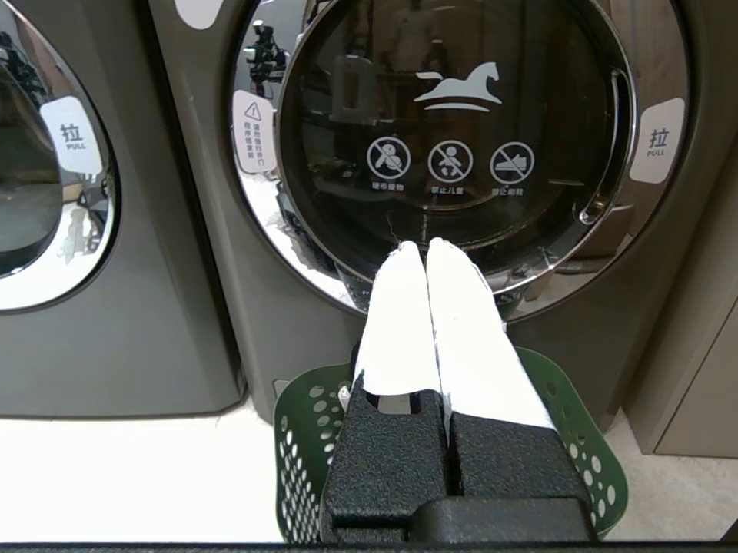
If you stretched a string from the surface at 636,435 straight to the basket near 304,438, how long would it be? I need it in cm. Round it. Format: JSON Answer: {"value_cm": 66}
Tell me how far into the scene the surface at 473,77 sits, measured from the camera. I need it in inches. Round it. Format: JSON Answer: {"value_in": 22}
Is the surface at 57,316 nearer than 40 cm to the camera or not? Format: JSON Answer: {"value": false}
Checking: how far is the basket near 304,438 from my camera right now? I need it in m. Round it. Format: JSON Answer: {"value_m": 0.69}
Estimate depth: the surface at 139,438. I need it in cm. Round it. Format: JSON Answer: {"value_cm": 97}
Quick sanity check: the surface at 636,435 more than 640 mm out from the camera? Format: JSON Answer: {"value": true}
